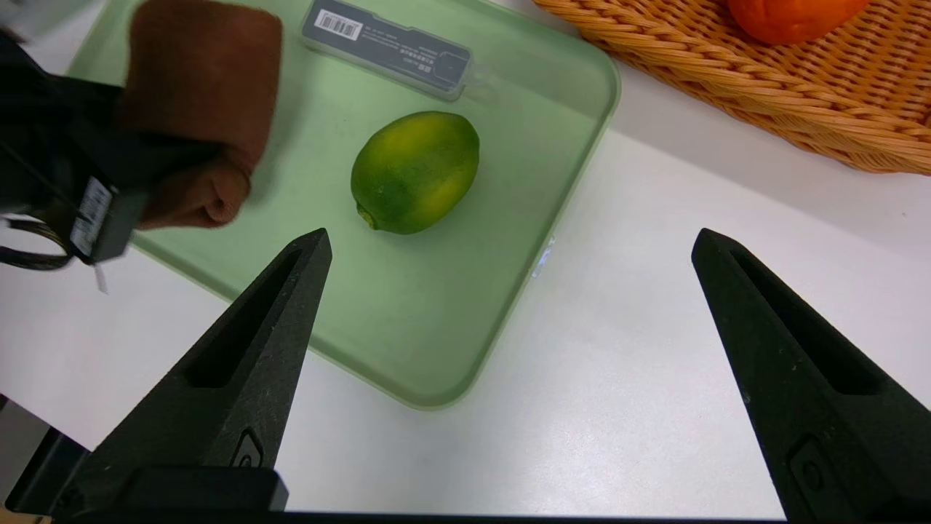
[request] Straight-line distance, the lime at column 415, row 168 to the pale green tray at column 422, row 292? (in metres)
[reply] 0.089
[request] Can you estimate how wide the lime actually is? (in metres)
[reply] 0.086
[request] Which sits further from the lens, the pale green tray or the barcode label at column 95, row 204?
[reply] pale green tray
